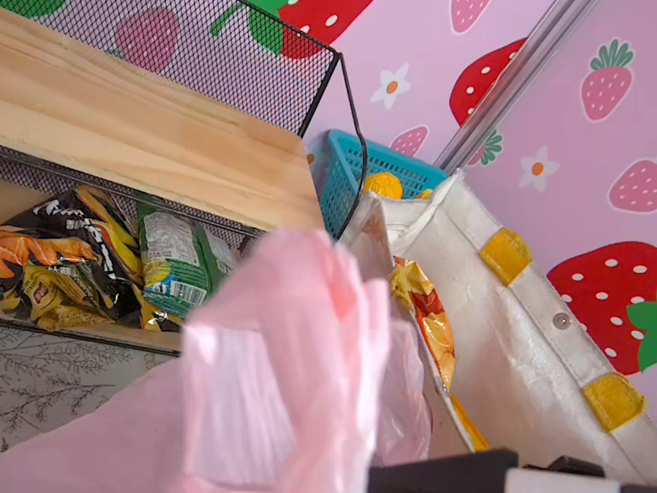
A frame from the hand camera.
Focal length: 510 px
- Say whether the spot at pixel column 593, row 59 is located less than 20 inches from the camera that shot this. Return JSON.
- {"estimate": false}
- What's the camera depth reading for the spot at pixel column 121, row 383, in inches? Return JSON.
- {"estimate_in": 16.8}
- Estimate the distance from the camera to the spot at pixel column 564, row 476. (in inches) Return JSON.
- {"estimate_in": 4.3}
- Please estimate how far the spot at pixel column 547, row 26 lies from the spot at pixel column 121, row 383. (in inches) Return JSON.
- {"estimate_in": 29.4}
